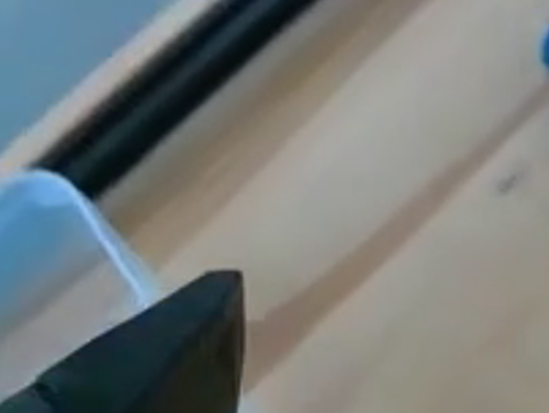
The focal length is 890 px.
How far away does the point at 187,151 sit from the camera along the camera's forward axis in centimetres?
34.5

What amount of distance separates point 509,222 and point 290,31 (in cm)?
11.6

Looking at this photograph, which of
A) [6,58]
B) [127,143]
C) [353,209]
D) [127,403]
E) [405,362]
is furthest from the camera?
[6,58]

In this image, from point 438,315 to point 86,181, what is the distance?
140mm

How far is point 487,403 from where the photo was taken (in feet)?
0.944

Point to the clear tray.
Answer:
(20, 277)

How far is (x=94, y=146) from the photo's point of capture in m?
0.342

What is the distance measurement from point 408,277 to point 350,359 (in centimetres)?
3.4

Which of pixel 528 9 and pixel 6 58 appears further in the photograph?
pixel 6 58

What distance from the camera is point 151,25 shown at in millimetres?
358

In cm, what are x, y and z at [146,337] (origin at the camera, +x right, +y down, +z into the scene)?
(-1.2, 1.2, 8.8)

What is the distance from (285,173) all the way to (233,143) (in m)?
0.025

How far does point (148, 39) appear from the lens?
1.152ft

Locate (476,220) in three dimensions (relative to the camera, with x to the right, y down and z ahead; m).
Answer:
(0.071, 0.005, 0.307)

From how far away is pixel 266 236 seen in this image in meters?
0.326

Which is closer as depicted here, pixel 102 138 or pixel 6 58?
pixel 102 138

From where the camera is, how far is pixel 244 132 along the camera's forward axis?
0.341m

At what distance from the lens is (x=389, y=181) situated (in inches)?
12.59
